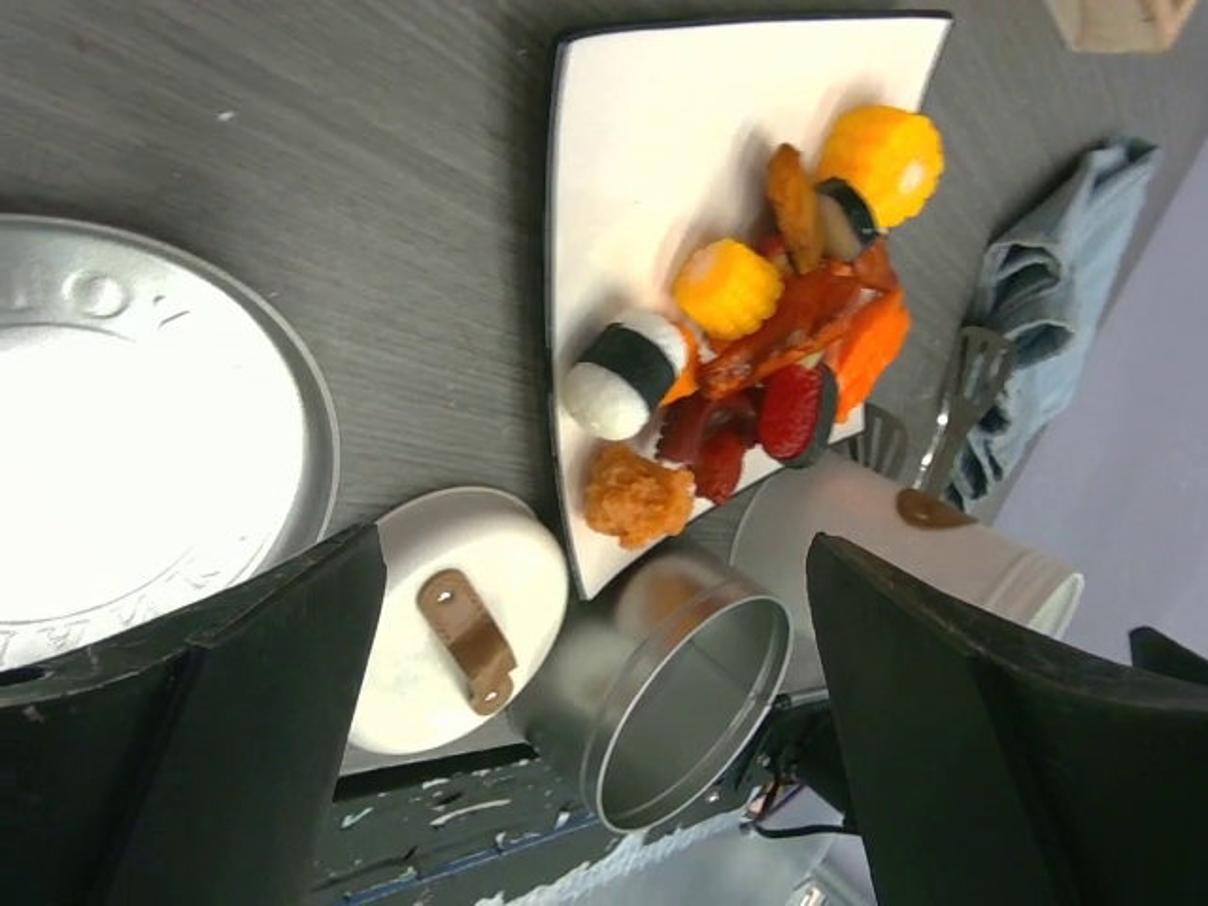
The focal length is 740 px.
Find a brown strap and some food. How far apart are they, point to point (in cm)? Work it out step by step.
Brown strap: at (450, 604), depth ≈ 25.9 cm
Food: at (727, 287), depth ≈ 27.8 cm
Offset across the image ≈ 15.3 cm
Depth offset = 27.8 - 25.9 = 1.9 cm
Distance = sqrt(offset across the image^2 + depth offset^2) = sqrt(15.3^2 + 1.9^2) = 15.4 cm
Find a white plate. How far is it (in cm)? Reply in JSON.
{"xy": [672, 114], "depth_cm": 24.9}
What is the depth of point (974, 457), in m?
0.591
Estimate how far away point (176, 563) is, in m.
0.215
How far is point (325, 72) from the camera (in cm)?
18.8
